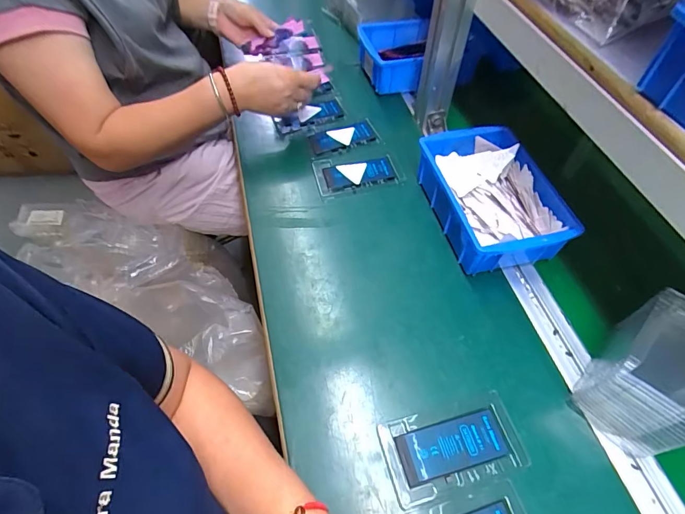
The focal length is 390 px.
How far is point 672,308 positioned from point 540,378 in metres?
0.139

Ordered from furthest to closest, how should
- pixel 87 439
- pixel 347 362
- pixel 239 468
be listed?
1. pixel 347 362
2. pixel 239 468
3. pixel 87 439

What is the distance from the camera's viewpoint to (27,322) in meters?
0.200

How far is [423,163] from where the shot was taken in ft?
1.791

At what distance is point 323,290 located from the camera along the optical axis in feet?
1.577

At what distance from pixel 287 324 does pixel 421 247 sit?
201 mm

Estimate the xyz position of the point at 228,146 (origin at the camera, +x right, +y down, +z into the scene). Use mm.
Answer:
(-251, -242, 868)

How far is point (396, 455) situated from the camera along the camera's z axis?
37.5 cm

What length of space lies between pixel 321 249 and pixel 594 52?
0.346 meters

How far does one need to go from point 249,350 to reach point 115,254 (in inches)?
14.43

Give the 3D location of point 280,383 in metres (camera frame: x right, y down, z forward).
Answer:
(-0.065, 0.133, 0.413)

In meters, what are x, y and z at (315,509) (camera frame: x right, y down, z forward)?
(-0.020, 0.189, 0.295)

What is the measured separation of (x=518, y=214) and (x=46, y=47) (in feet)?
2.023

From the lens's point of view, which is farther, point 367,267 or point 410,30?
point 410,30

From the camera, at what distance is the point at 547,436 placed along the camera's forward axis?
0.386m

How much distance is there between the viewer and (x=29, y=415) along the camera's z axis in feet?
0.626

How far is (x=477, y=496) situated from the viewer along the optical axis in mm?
352

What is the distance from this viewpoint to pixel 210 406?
36.6 centimetres

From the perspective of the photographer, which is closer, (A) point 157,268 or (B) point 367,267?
(B) point 367,267

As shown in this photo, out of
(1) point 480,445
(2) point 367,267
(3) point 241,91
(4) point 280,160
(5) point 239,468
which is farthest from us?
(4) point 280,160

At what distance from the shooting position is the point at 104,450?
218 millimetres

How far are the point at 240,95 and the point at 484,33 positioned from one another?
0.423 meters

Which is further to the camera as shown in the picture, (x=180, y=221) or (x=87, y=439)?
(x=180, y=221)
